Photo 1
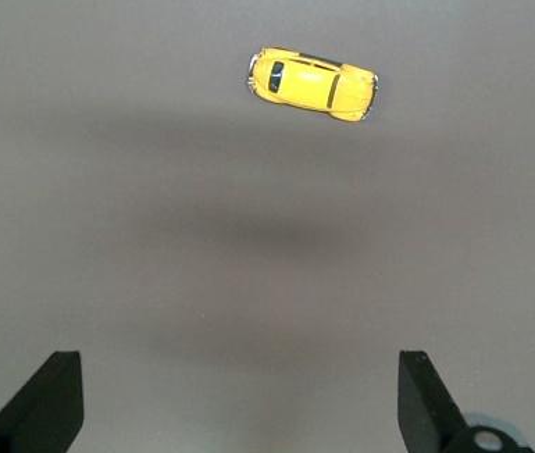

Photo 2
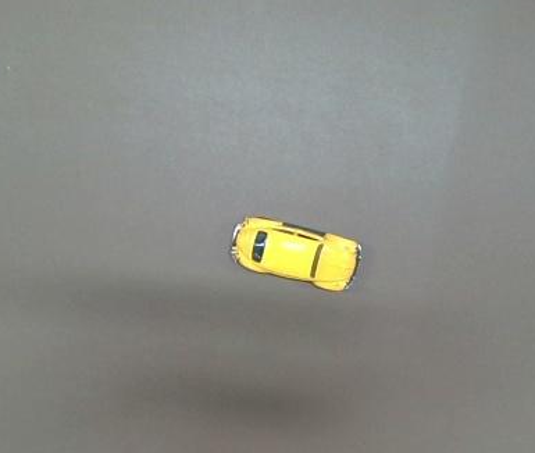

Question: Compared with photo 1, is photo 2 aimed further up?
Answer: yes

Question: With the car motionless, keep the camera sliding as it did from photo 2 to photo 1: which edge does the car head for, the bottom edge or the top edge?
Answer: the top edge

